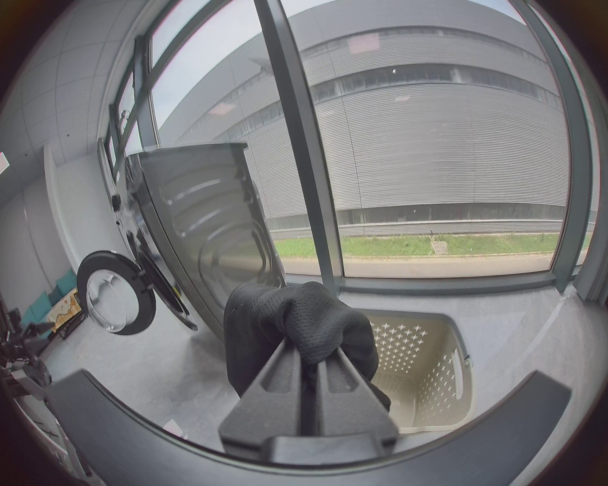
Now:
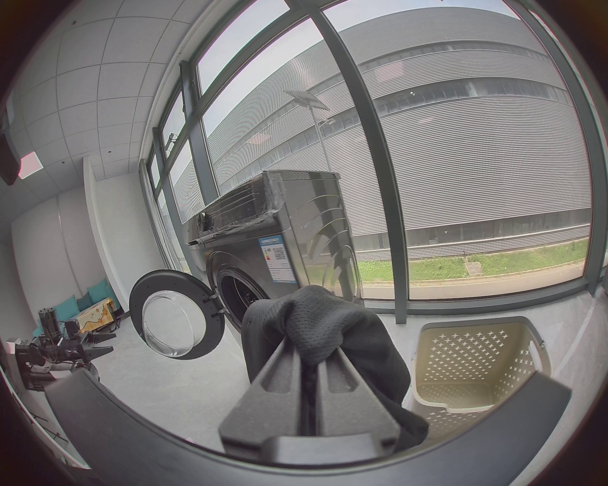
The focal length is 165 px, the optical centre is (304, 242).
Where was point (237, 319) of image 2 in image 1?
[162, 293]
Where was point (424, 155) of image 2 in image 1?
[350, 120]
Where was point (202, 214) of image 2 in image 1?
[114, 196]
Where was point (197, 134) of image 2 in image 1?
[145, 110]
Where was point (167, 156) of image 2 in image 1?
[122, 133]
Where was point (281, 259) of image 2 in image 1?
[148, 234]
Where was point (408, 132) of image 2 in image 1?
[334, 95]
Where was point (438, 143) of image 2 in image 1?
[367, 106]
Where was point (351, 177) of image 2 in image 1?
[276, 147]
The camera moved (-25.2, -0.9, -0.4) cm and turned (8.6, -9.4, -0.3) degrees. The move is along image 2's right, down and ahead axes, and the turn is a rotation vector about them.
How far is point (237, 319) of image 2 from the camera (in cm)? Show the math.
In image 1: (162, 293)
Lens distortion: too large to triangulate
Estimated depth: about 63.6 cm
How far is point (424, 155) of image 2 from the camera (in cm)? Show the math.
In image 1: (350, 120)
Lens distortion: too large to triangulate
Estimated depth: about 56.0 cm
